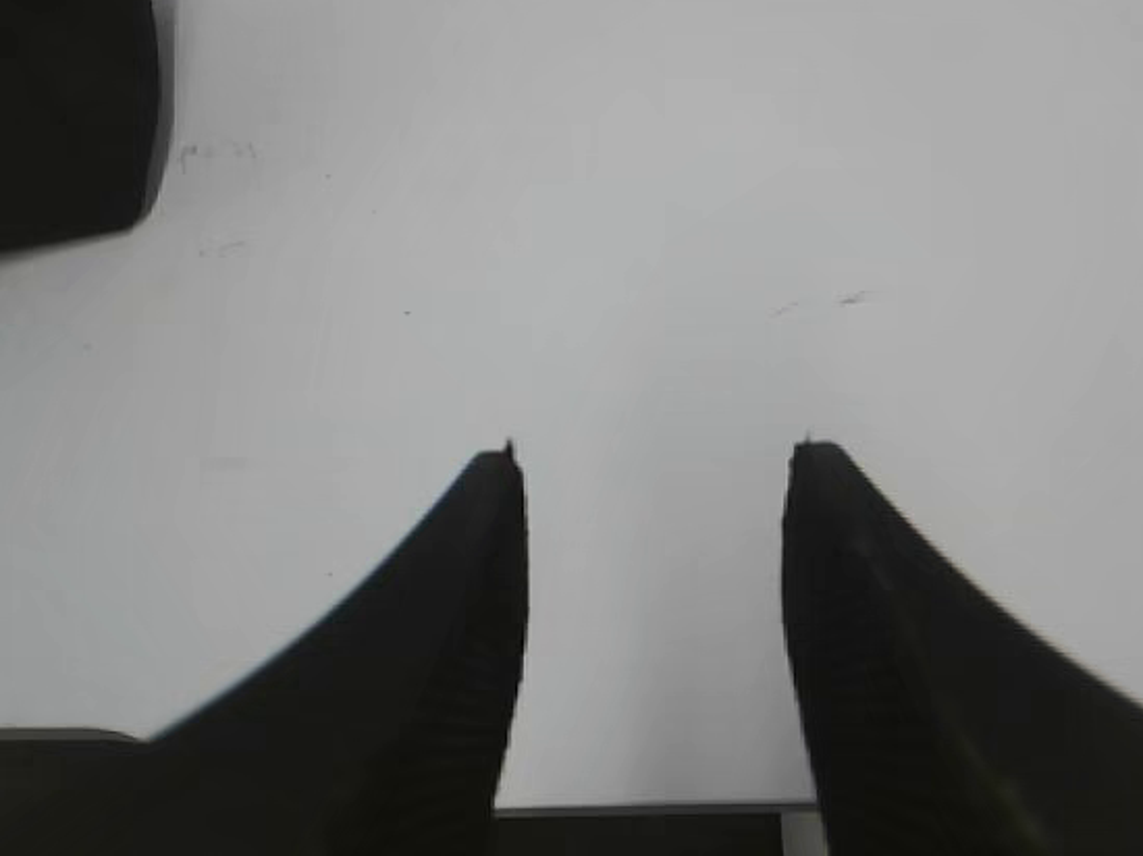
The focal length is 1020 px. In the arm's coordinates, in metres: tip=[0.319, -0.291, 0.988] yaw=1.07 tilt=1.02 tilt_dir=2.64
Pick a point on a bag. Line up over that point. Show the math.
Bag: pixel (73, 67)
Where the gripper would land: (656, 814)
Gap right in the image ≈ -0.202 m
Gap up in the image ≈ 0.235 m
Image right, in the arm's axes = (cos(yaw), sin(yaw)) = (cos(1.07), sin(1.07)) = (0.480, 0.877)
Image up, in the arm's axes = (-sin(yaw), cos(yaw)) = (-0.877, 0.480)
Move = gap right × image right + gap up × image up = -0.202 × (0.480, 0.877) + 0.235 × (-0.877, 0.480) = (-0.303, -0.064) m
New position = tip + move = (0.319, -0.291) + (-0.303, -0.064) = (0.016, -0.355) m
Distance to move = √((-0.303)² + (-0.064)²) = 0.310 m
Lined up before the move (within 0.02 m)? 0.310 ≥ 0.02, so no
